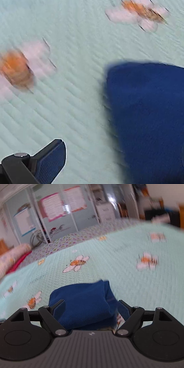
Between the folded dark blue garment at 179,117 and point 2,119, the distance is 0.219 m.
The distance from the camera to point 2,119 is 0.300 m.
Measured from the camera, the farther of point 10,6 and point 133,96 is point 10,6.
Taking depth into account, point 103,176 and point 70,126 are 0.077 m apart.
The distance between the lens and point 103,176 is 0.267 m.
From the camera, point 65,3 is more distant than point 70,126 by 0.219 m.
